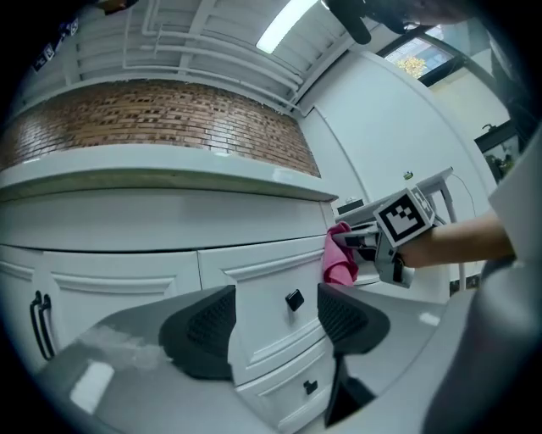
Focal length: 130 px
Give the depth of the spot at (289, 230) relative to the camera.
Options: 51.1 centimetres | 11.8 centimetres | 24.6 centimetres | 106.1 centimetres
24.6 centimetres

Camera distance of the spot at (201, 124)?
Options: 79.5 centimetres | 54.9 centimetres
79.5 centimetres

From where this photo was taken, how far away is the cloth near (340, 253)?
Options: 23.7 centimetres | 39.7 centimetres
23.7 centimetres

Tell me which of the spot at (179, 263) and the black drawer knob near (294, 300) is more distant from the lens.
Options: the spot at (179, 263) | the black drawer knob near (294, 300)
the black drawer knob near (294, 300)

closer to camera: the spot at (231, 122) or the spot at (176, 222)?
Options: the spot at (176, 222) | the spot at (231, 122)
the spot at (176, 222)

What's the distance from my viewpoint to the spot at (210, 274)?
Options: 15.2 centimetres | 46.2 centimetres | 80.5 centimetres | 26.5 centimetres
15.2 centimetres

Estimate, in the real 3D scene, the distance from the cloth near (340, 253) to the spot at (385, 245).
Options: 9.1 centimetres | 5.6 centimetres
9.1 centimetres

what is distance of the spot at (385, 245) to the camera
Options: 78.8 centimetres | 46.6 centimetres | 16.3 centimetres | 27.6 centimetres
16.3 centimetres

